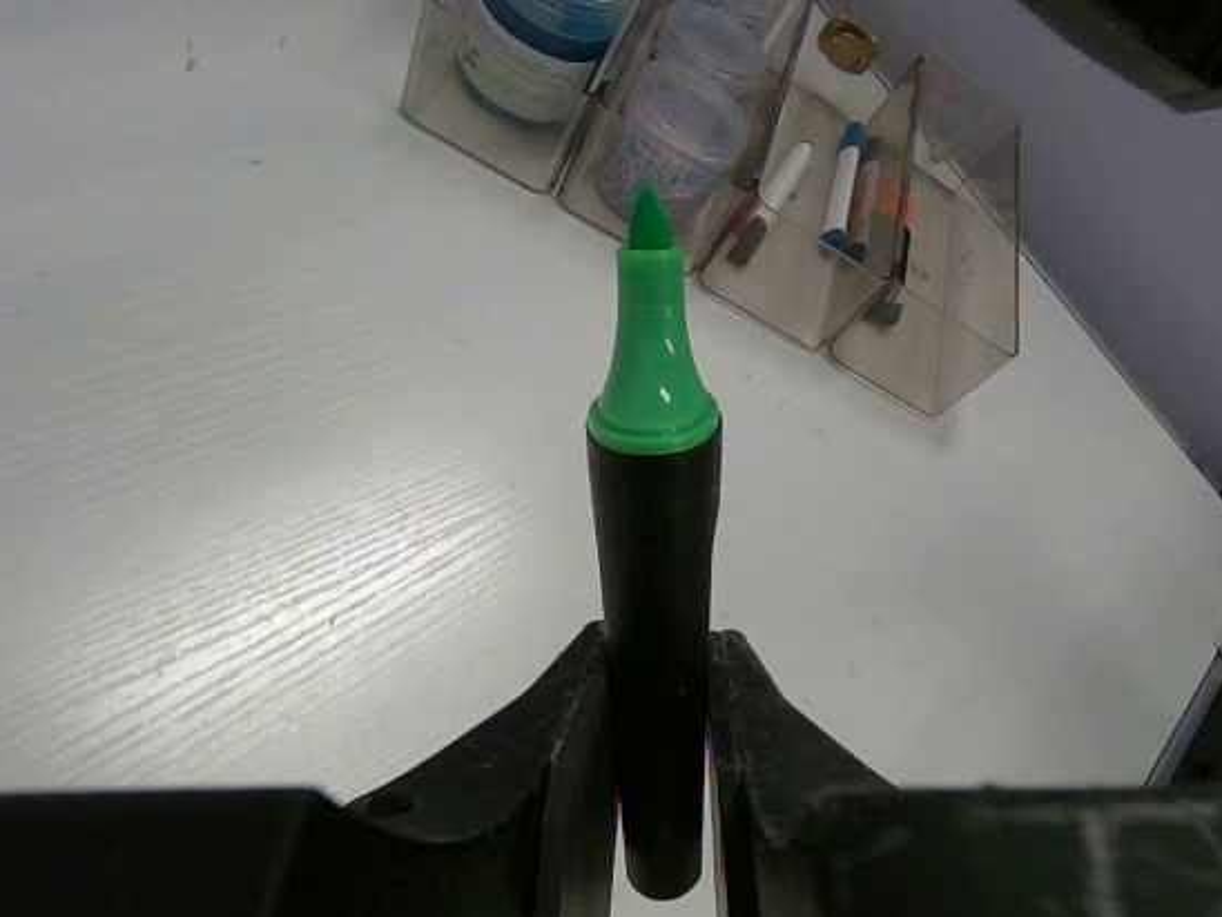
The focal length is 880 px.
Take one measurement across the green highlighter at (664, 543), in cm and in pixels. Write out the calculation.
Physical size ≈ 1.5 cm
Edge pixels: (599, 541), (713, 545)
Size in pixels = √((713 - 599)² + (545 - 541)²) = 114 px
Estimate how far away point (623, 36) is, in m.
0.412
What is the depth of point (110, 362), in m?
0.287
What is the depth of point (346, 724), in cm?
27.3
